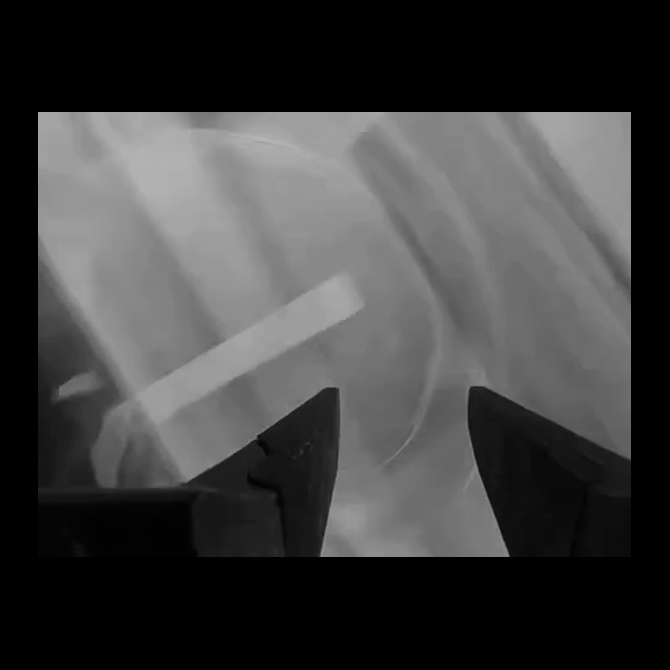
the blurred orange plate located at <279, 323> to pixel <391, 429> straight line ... 5 centimetres
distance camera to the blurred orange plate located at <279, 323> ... 15 centimetres
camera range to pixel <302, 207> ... 13 centimetres
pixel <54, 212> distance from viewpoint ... 21 centimetres
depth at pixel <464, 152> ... 9 centimetres
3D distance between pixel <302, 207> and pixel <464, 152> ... 5 centimetres
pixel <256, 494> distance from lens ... 5 centimetres
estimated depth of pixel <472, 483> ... 12 centimetres
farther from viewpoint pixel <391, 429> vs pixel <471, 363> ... Pixel <391, 429>
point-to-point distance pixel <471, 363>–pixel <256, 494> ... 8 centimetres
